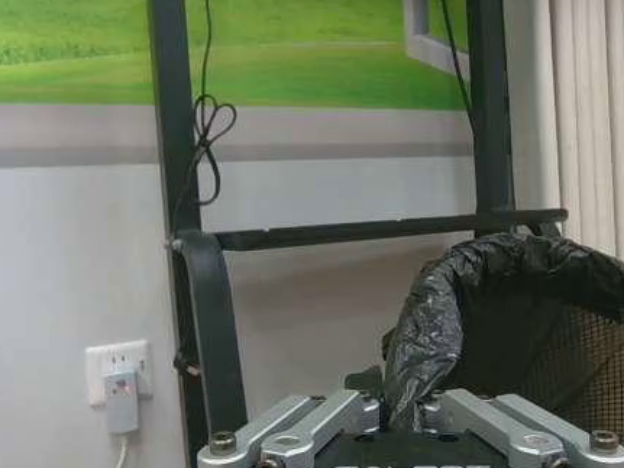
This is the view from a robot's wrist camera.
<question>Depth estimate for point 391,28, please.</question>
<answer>Around 101 centimetres.</answer>
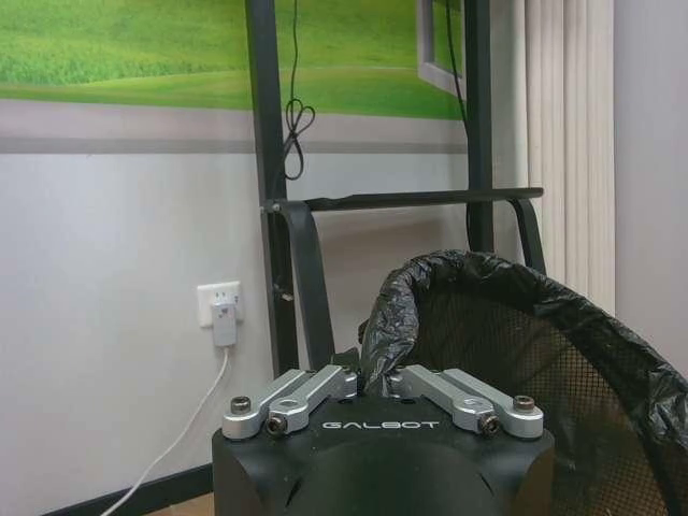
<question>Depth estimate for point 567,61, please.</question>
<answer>Around 106 centimetres.</answer>
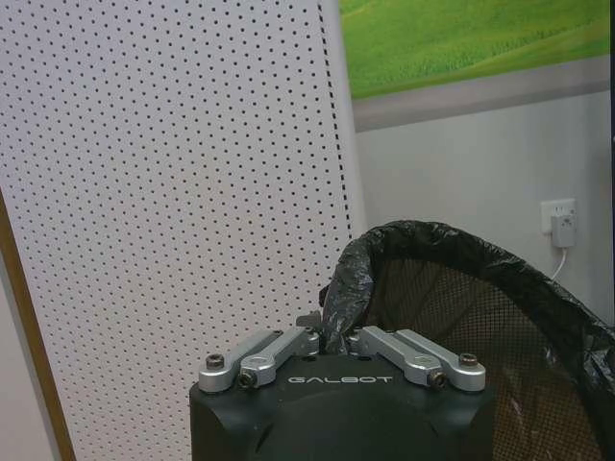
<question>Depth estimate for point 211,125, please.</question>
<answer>Around 53 centimetres.</answer>
